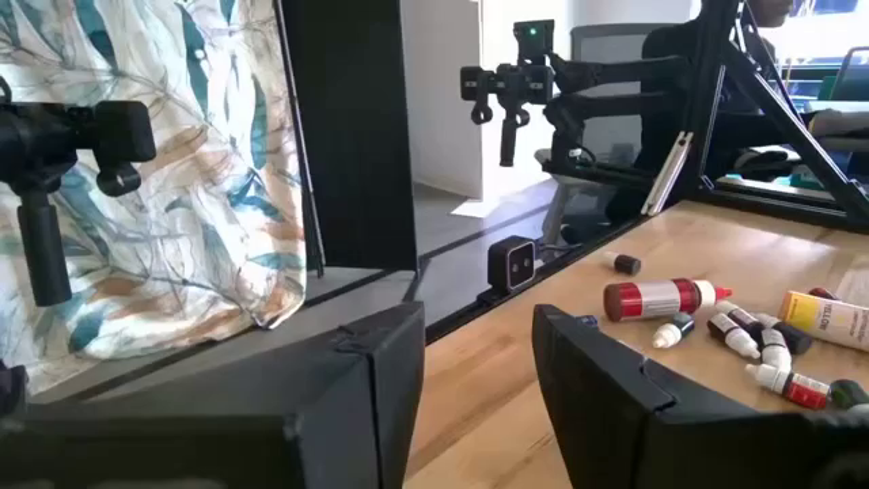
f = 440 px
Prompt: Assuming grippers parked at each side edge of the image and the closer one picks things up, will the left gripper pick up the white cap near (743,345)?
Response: no

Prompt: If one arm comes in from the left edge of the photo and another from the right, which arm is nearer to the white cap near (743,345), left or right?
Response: right

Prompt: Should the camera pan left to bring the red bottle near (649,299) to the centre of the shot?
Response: no

